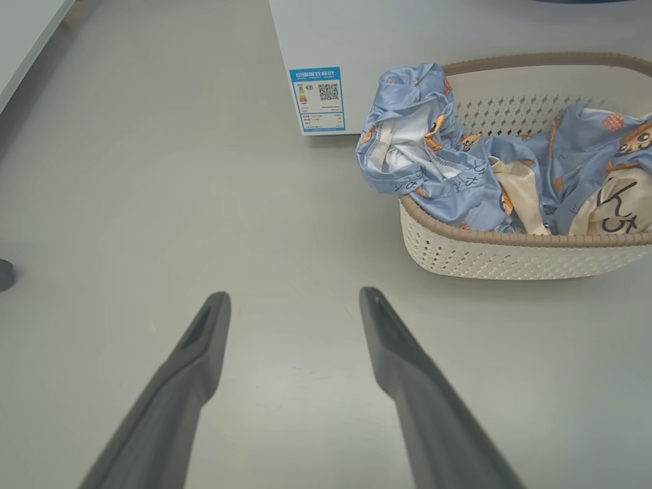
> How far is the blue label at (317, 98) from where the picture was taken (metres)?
0.474
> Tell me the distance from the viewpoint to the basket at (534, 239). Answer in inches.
11.6
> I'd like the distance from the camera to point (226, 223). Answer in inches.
20.4
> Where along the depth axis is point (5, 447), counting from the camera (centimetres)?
38.8
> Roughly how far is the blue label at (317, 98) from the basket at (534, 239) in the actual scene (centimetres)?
32.7
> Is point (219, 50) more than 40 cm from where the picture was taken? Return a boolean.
True
